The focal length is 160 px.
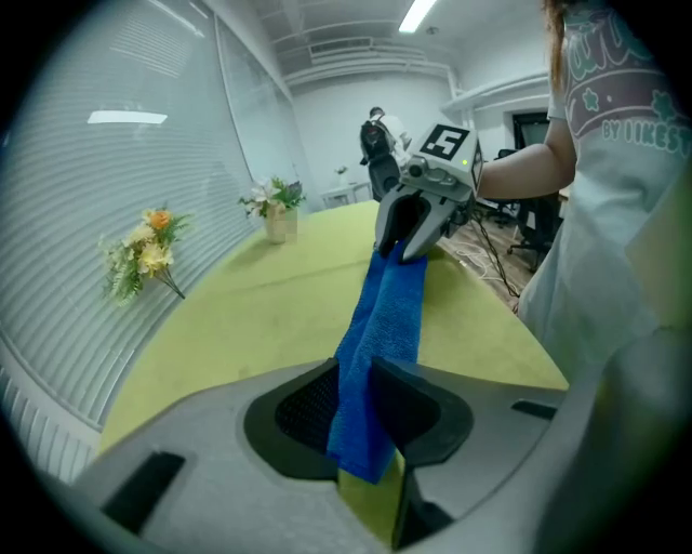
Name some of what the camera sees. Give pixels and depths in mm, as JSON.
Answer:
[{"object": "small vase", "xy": [280, 211], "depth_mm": 409}]

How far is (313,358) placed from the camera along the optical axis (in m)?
0.14

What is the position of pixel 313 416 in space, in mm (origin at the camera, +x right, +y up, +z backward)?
(-20, -69, -66)

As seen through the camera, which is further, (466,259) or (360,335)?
(466,259)

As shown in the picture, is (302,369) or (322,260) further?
(322,260)

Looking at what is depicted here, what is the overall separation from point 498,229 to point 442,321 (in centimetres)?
274.6

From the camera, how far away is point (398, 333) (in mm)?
128

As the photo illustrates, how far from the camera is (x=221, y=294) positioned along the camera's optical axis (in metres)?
0.28

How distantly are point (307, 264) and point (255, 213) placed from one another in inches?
9.82

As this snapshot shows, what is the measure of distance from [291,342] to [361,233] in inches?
11.34

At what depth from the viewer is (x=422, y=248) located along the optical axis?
17.9cm

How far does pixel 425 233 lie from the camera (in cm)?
17.7

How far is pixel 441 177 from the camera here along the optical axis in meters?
0.17

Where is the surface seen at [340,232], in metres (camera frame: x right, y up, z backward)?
(-0.032, 0.117, -0.411)

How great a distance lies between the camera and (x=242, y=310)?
22.3cm

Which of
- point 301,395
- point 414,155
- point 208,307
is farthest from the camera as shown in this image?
point 208,307

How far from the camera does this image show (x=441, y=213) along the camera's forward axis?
0.17 metres

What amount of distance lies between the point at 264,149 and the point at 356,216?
103.6 centimetres
